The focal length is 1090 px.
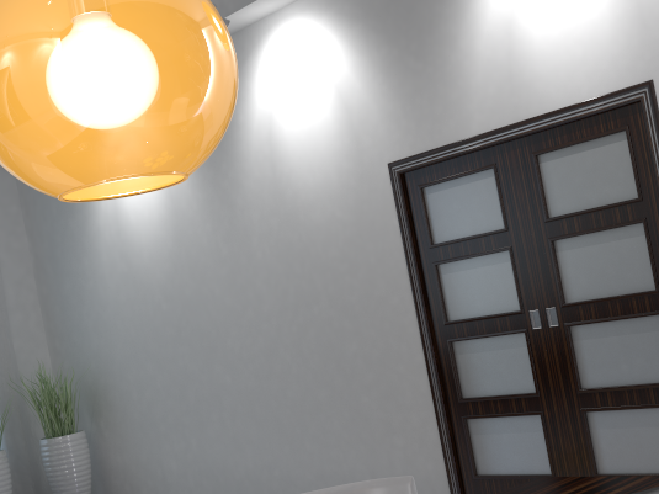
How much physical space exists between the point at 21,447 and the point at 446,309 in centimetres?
474

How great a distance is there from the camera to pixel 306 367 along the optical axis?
23.6ft

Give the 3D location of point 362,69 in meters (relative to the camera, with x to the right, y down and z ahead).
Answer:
(0.20, -1.04, 6.52)

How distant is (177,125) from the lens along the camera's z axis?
135 cm

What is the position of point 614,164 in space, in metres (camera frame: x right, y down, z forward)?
(1.39, -0.40, 5.38)

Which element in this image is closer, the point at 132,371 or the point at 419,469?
the point at 419,469

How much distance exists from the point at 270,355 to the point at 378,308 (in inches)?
45.0

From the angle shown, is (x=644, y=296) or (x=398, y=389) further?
(x=398, y=389)

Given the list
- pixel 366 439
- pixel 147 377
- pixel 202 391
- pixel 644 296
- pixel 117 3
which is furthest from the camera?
pixel 147 377

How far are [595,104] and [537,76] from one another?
1.24 feet

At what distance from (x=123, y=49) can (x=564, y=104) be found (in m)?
4.48

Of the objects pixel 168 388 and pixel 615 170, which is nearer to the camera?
pixel 615 170

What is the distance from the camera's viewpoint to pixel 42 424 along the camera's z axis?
8.99m

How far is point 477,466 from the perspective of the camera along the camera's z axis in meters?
6.23

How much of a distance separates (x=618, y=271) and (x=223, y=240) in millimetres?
3150

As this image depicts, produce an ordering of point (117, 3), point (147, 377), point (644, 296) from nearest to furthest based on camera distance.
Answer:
point (117, 3), point (644, 296), point (147, 377)

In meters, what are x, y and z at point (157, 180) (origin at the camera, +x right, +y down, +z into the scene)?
(-0.24, -0.09, 1.55)

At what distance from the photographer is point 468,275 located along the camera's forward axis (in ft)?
20.1

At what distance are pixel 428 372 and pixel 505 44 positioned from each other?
1915 mm

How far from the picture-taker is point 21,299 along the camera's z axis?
31.8 feet

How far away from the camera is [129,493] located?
9.02 metres

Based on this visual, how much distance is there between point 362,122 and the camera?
6565 millimetres

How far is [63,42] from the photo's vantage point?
128 cm
